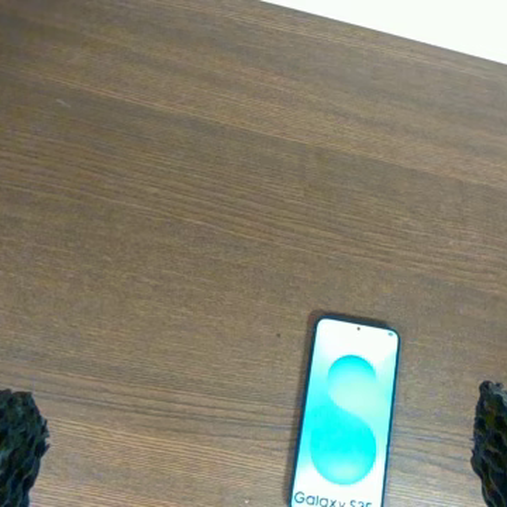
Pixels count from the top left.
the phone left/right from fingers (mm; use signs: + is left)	-74
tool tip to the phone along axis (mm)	221
